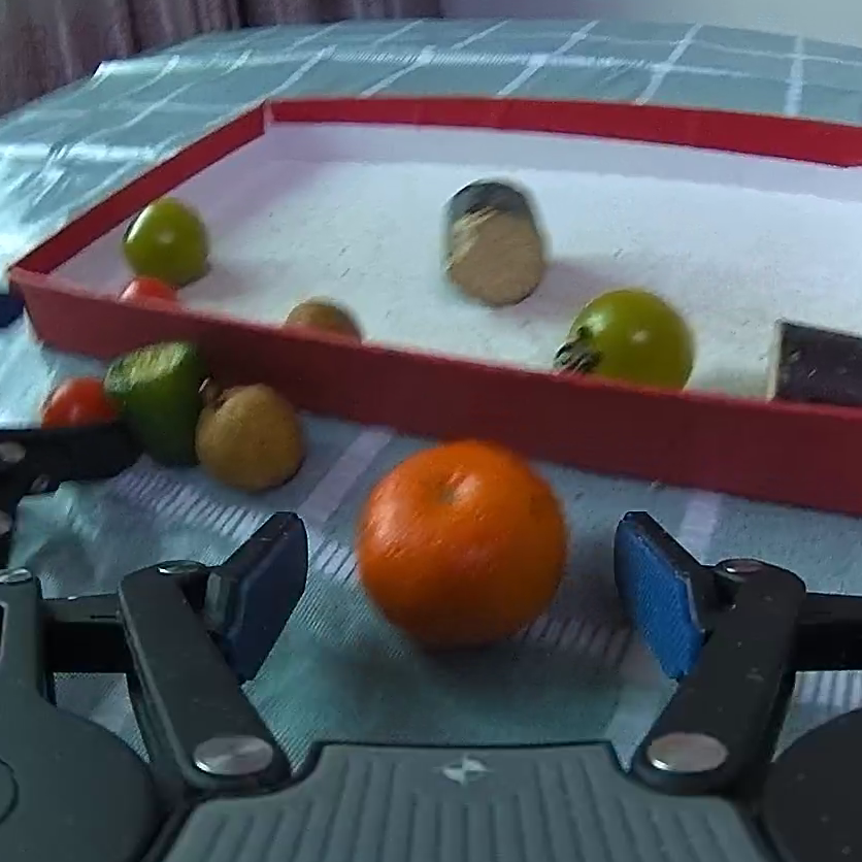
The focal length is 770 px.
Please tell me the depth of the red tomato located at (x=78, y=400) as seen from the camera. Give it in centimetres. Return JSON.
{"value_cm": 20.7}
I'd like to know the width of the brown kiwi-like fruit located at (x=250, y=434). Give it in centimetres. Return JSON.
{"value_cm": 2.9}
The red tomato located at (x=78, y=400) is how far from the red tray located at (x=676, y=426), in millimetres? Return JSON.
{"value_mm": 166}
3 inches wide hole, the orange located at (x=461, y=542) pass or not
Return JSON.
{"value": true}
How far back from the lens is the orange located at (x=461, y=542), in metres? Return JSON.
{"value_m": 0.127}
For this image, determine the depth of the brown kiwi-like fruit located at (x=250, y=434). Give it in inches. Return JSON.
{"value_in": 7.5}
